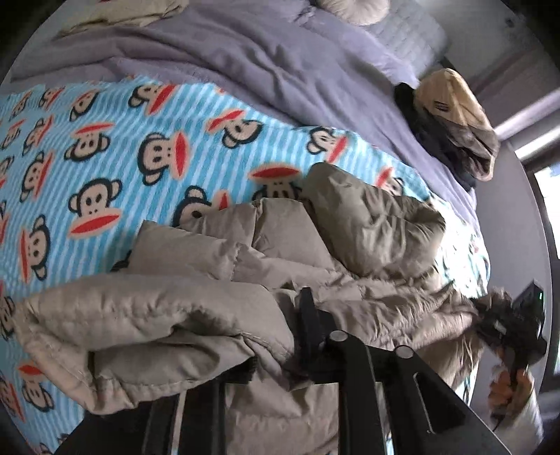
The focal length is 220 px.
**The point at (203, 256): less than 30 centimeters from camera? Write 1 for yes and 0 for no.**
1

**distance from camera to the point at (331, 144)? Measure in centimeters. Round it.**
Roughly 33 centimeters from the viewpoint.

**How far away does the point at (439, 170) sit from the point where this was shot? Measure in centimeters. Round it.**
I'd estimate 52 centimeters.

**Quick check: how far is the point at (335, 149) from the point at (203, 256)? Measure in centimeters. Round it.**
27 centimeters

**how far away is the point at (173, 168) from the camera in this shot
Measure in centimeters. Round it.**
Somewhere near 24 centimeters.

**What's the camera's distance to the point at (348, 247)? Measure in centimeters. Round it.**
It's 24 centimeters away.

